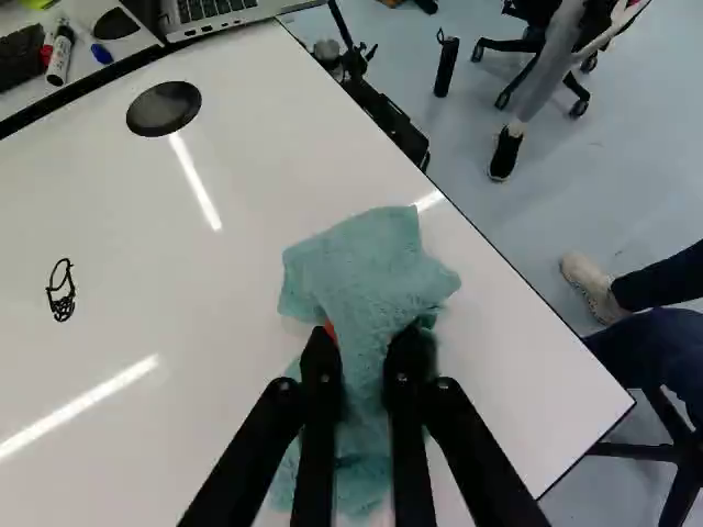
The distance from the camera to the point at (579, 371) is 8 in.
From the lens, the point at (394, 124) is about 45 in away.
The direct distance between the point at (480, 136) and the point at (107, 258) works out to 58 in.
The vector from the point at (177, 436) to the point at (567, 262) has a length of 49 in.
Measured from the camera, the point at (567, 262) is 39 in away.
